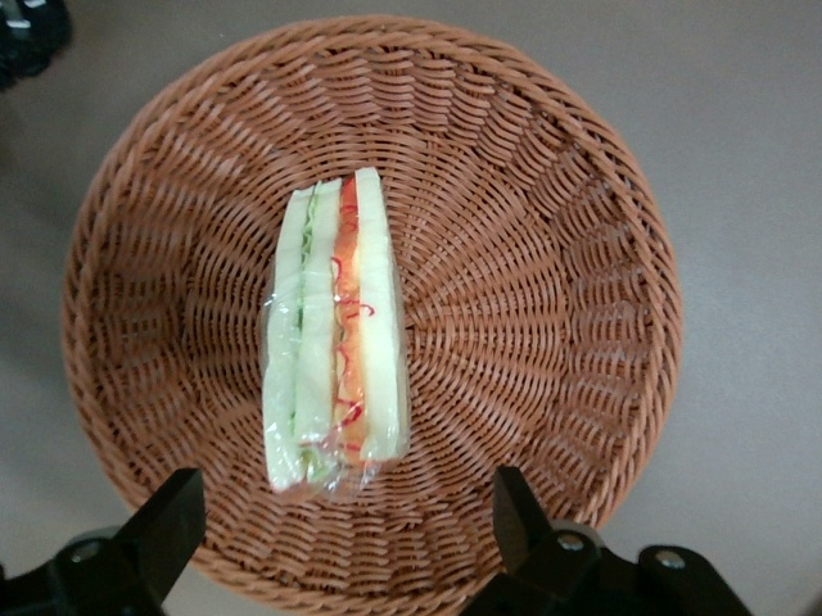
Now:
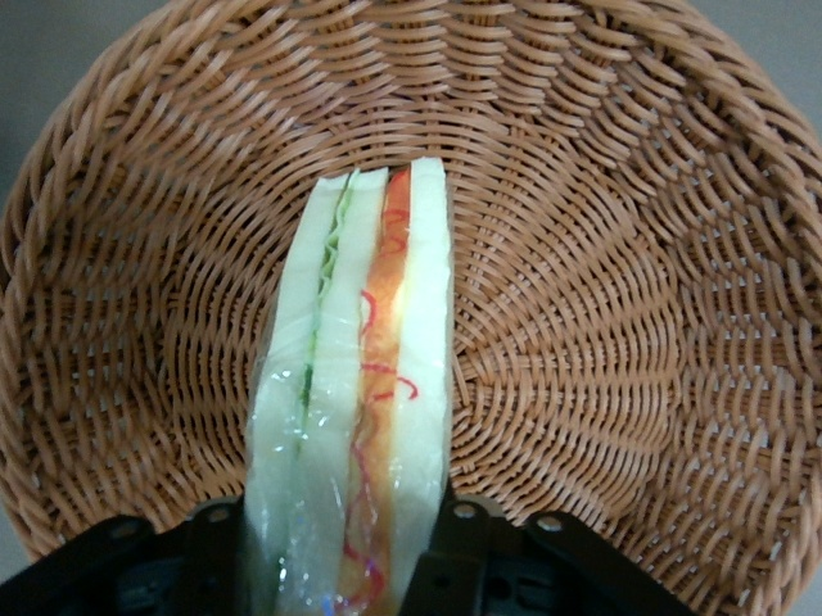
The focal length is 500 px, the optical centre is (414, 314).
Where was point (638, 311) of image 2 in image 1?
[531, 269]
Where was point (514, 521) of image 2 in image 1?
[451, 435]
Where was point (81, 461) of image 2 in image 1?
[131, 397]
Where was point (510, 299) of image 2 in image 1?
[433, 265]
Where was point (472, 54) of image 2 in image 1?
[391, 94]
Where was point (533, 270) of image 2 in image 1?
[449, 243]
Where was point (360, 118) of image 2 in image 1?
[318, 142]
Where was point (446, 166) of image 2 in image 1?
[381, 172]
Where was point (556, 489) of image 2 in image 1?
[481, 407]
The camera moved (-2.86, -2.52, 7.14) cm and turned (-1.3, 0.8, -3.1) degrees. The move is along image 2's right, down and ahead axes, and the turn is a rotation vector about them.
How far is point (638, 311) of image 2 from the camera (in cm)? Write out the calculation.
Same point in image 1: (531, 269)
Lens distortion: small
Without the rotation = (531, 269) rotated by (1.3, -0.8, 3.1) degrees = (526, 264)
Shift in x = 526 - 638 = -112 px
Pixels from centre = 526 - 414 = 112 px
Depth = (focal length * move right - pixels from centre * move ahead) / shift = (500 * (-2.86) - 112 * 7.14) / (-112) = (-1430 - 799.68) / (-112) = -2229.68 / (-112) = 19.9 cm
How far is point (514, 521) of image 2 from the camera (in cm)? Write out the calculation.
Same point in image 1: (451, 435)
Lens distortion: small
Without the rotation = (451, 435) rotated by (1.3, -0.8, 3.1) degrees = (438, 425)
Shift in y = 425 - 521 = -96 px
Pixels from centre = 425 - 314 = 111 px
Depth = (focal length * move down - pixels from centre * move ahead) / shift = (500 * (-2.52) - 111 * 7.14) / (-96) = (-1260 - 792.54) / (-96) = -2052.54 / (-96) = 21.4 cm
